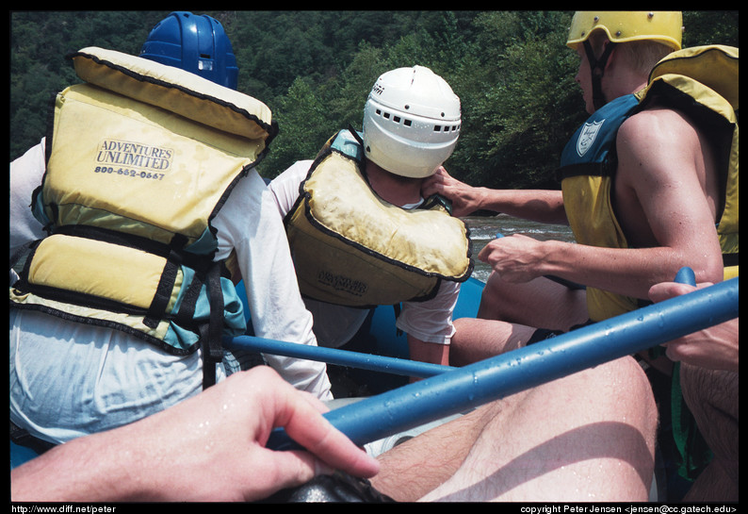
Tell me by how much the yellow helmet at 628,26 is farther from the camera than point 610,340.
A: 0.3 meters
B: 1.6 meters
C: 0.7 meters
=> C
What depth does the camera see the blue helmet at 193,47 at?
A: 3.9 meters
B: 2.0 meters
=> B
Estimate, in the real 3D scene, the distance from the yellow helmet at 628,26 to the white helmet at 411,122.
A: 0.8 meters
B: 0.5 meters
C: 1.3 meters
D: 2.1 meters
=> B
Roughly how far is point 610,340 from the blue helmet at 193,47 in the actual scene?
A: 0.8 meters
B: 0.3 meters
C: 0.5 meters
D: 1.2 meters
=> D
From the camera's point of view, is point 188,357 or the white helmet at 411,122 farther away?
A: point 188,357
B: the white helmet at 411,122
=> B
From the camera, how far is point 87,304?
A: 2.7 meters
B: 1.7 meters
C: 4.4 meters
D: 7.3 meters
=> B
